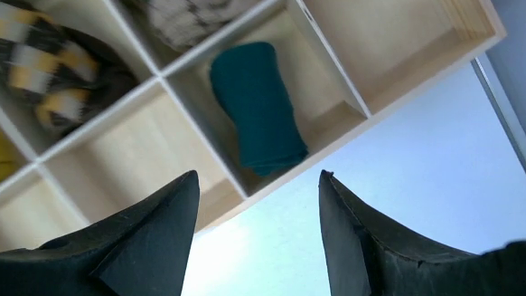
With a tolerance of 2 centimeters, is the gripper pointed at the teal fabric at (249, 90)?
no

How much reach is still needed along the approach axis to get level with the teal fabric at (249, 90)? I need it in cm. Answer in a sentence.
I'd say 10.3 centimeters.

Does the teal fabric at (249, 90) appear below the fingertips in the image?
No.

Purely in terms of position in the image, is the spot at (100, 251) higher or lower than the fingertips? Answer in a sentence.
The spot at (100, 251) is lower in the image.

